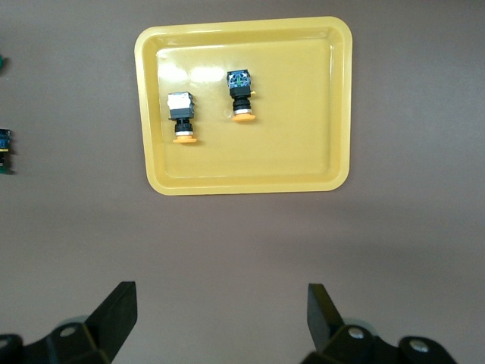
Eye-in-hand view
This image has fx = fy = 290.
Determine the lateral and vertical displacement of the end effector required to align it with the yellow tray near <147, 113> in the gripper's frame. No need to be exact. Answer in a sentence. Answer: The horizontal and vertical correction to target the yellow tray near <147, 113> is 14 cm left and 13 cm up.
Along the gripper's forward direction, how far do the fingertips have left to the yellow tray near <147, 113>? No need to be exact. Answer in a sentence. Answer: The approach depth from the fingertips to the yellow tray near <147, 113> is about 33 cm.
